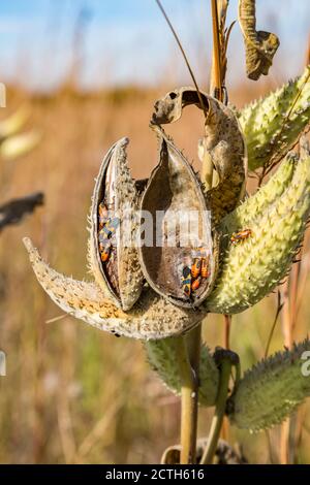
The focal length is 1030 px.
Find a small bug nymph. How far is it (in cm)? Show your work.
Location: (186, 281)
Opposite edges: (186, 266), (188, 296)
Size in the image = sqrt((188 - 186)^2 + (296 - 266)^2) = 30 px
Actual size: about 1.2 cm
Depth = focal length * actual size / size in the image = 1030 * 1.2 / 30 = 41.2 cm
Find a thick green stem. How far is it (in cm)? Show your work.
Location: (189, 392)
Opposite edges: (188, 463), (193, 329)
Size in the image = sqrt((193 - 188)^2 + (463 - 329)^2) = 134 px
Actual size: about 6.2 cm
Depth = focal length * actual size / size in the image = 1030 * 6.2 / 134 = 47.7 cm
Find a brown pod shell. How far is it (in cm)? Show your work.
Location: (176, 228)
Opposite edges: (157, 127), (184, 306)
Size in the image = sqrt((184 - 157)^2 + (306 - 127)^2) = 181 px
Actual size: about 7.4 cm
Depth = focal length * actual size / size in the image = 1030 * 7.4 / 181 = 42.1 cm
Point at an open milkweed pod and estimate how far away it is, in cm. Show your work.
Location: (189, 200)
Opposite edges: (175, 303), (204, 93)
Size in the image = sqrt((204 - 175)^2 + (303 - 93)^2) = 212 px
Actual size: about 8.6 cm
Depth = focal length * actual size / size in the image = 1030 * 8.6 / 212 = 41.8 cm
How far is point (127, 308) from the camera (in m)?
0.417
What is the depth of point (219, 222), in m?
0.427
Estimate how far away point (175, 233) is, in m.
0.416
